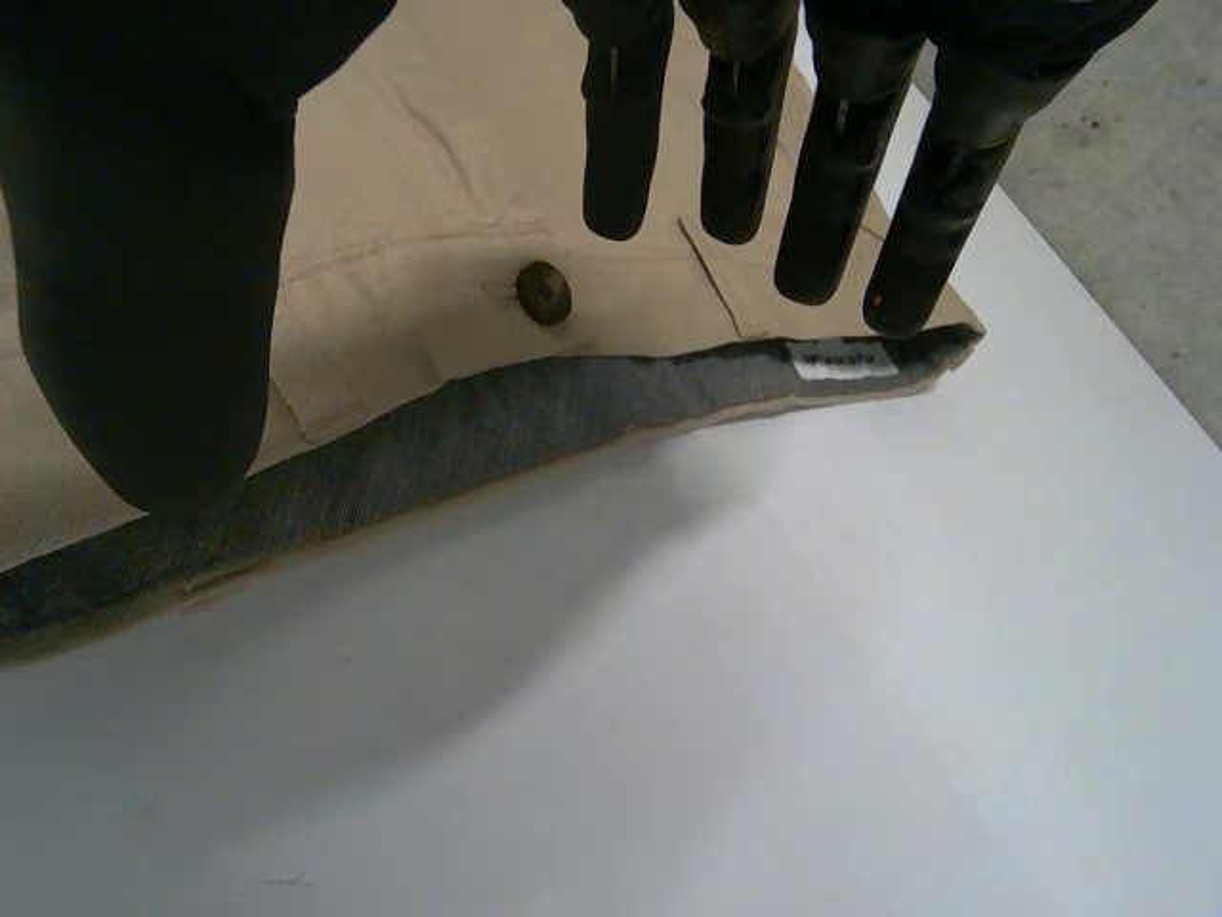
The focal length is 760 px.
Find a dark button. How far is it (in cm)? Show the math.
Location: (545, 295)
Endpoints: (529, 264), (558, 322)
Size in the image = √((558 − 529)² + (322 − 264)²) = 65 px
True size ≈ 1.8 cm
Distance = focal length × true size / size in the image = 760 × 1.8 / 65 = 21.0 cm
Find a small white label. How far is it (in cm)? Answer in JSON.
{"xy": [833, 358], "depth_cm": 30.6}
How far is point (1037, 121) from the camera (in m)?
0.615
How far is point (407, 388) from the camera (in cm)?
16.8
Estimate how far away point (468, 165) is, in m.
0.221
